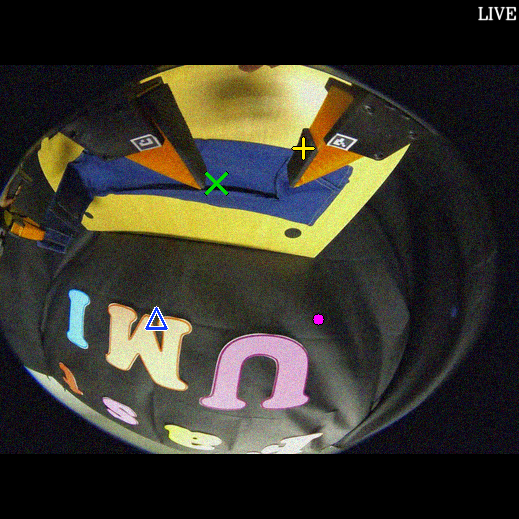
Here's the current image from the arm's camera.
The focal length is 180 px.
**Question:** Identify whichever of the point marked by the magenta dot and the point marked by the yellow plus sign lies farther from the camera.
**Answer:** the point marked by the magenta dot

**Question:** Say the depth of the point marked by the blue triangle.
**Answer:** ~17 inches

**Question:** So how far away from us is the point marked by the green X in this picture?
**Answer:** ~14 inches

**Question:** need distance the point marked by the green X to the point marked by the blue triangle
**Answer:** ~18 inches

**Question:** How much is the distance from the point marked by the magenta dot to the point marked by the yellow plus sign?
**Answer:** ~21 inches

